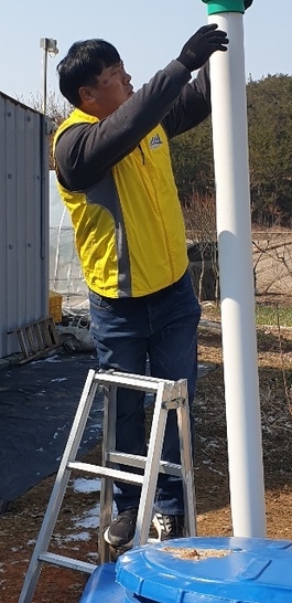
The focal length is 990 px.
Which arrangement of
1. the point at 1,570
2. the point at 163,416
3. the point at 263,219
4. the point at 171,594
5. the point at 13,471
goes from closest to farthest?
the point at 171,594
the point at 163,416
the point at 1,570
the point at 13,471
the point at 263,219

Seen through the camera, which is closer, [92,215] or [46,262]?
[92,215]

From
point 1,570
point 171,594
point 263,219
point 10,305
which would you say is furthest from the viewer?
point 263,219

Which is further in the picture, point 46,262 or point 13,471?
point 46,262

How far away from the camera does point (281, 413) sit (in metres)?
7.74

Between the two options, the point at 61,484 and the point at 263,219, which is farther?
the point at 263,219

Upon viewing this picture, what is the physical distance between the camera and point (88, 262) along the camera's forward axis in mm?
3401

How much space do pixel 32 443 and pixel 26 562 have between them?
7.55ft

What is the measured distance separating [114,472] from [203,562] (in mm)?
926

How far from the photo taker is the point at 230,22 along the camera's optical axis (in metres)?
2.91

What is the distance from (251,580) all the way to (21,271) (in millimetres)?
9056

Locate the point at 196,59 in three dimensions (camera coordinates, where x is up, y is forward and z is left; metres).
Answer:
(0.70, 2.83, -0.15)

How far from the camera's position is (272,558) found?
89.2 inches

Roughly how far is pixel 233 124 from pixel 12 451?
4173mm

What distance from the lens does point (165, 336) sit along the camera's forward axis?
11.1 feet

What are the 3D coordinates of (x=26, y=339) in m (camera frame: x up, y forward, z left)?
(-0.41, 10.81, 1.30)

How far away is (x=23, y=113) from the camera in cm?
1092

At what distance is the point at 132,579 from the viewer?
218 cm

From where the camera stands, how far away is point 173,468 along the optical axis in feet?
10.5

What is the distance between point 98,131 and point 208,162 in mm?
26637

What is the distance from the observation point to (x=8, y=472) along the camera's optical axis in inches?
242

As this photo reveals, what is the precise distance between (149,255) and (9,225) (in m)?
7.51

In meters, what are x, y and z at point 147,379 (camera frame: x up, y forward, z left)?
(-0.25, 3.12, 0.00)
